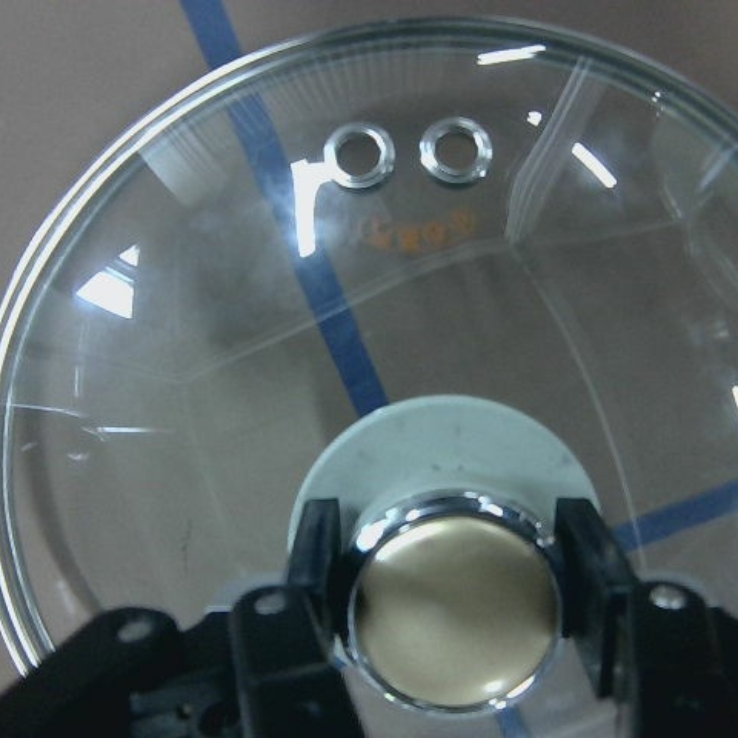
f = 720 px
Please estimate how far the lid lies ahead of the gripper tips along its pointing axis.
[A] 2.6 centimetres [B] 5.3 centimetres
[B] 5.3 centimetres
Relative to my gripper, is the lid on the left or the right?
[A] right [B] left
[B] left
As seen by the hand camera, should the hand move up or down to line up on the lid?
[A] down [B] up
[B] up
